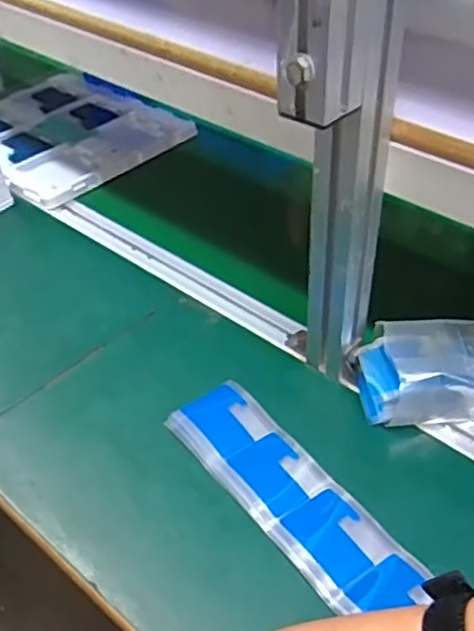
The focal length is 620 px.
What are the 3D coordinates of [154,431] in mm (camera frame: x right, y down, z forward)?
(-77, 110, 567)

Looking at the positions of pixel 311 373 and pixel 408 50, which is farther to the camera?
pixel 408 50

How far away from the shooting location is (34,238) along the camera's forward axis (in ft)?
2.725

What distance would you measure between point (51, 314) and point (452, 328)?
41.6 centimetres

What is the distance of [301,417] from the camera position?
56.9cm

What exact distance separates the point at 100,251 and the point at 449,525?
20.36 inches

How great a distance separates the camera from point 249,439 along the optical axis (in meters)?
0.541

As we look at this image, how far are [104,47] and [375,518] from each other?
0.511 metres

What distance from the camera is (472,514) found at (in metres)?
0.484

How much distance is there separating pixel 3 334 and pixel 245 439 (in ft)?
1.002

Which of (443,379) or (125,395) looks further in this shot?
(125,395)

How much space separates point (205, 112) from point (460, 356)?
0.313 m

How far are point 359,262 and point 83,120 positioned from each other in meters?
0.649

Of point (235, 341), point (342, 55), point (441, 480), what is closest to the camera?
point (342, 55)

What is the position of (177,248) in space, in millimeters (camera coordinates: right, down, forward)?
(-72, -73, 800)

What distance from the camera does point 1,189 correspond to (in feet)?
2.808

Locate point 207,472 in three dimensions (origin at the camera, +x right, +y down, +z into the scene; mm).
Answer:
(-25, 136, 519)

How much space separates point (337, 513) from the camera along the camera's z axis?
1.572 ft

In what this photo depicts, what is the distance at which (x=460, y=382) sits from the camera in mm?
524

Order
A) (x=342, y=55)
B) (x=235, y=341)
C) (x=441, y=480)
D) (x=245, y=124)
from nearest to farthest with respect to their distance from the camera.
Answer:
(x=342, y=55)
(x=441, y=480)
(x=245, y=124)
(x=235, y=341)

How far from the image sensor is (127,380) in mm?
610

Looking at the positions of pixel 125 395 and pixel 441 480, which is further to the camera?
pixel 125 395

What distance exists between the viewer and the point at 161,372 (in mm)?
619
